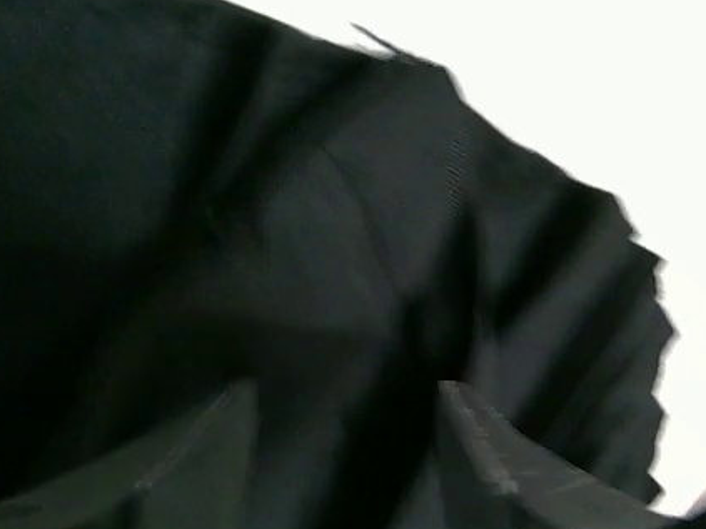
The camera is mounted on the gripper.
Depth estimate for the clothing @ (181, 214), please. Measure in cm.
15.7 centimeters

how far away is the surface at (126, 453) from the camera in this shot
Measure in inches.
3.8 inches

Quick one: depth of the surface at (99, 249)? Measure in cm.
14.8 centimeters

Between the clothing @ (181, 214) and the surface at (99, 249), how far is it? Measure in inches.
0.8 inches

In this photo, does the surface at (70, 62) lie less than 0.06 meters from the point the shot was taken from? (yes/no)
no

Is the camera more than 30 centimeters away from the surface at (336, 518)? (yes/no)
no

